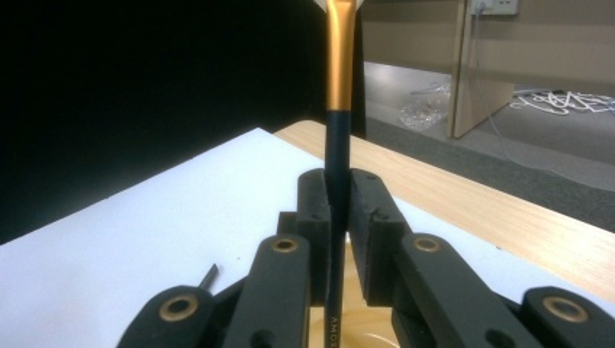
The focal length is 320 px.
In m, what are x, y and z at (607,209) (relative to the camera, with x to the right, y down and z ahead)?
(1.064, 0.126, 1.110)

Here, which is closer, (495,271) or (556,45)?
(495,271)

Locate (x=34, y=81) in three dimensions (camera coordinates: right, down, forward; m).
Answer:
(-0.351, -0.119, 0.404)

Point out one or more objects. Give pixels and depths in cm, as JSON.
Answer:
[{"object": "dark handle", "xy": [335, 180], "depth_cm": 9.3}]

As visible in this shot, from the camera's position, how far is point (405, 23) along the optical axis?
1.40m

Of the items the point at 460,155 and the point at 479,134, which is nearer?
the point at 460,155

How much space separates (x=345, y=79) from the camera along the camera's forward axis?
0.09 metres

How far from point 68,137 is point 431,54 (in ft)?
4.58

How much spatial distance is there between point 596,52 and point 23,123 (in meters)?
1.50

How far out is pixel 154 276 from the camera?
287 millimetres

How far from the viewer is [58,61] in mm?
412

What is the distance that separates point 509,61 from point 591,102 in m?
0.90

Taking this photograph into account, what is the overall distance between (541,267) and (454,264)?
0.25 metres

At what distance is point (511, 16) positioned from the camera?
112.2 cm

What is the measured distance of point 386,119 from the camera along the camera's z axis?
1.88 m

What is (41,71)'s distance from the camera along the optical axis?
404 mm

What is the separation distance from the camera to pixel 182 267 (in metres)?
0.29
